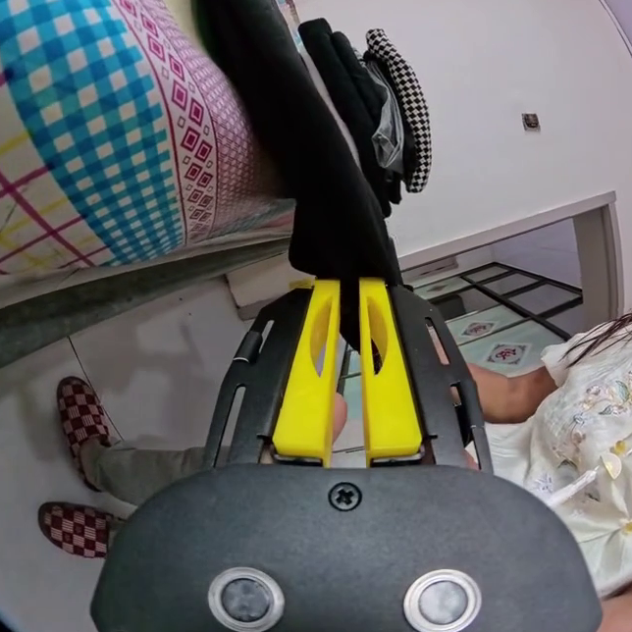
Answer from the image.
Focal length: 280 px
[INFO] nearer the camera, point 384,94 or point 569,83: point 384,94
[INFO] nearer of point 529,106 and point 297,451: point 297,451
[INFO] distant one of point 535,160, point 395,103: point 535,160
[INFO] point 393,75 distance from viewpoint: 55.6 cm
